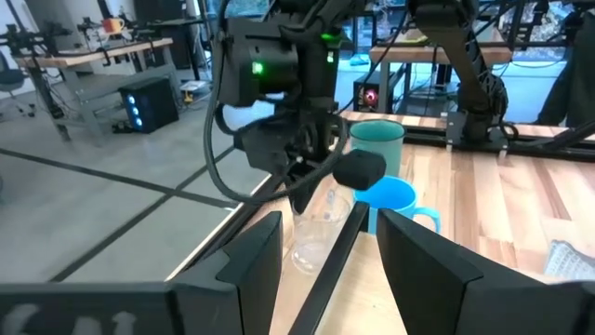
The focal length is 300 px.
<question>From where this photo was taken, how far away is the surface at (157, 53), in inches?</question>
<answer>139.8 in.</answer>
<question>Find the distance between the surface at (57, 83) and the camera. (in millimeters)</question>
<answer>3194 mm.</answer>
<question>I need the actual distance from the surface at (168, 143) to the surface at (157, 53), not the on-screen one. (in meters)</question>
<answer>1.333 m.</answer>
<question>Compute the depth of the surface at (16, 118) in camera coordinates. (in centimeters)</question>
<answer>388.2 cm.</answer>
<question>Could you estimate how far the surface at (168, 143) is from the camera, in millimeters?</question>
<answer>2959 mm.</answer>
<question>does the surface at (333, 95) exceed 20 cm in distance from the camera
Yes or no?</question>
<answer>Yes.</answer>
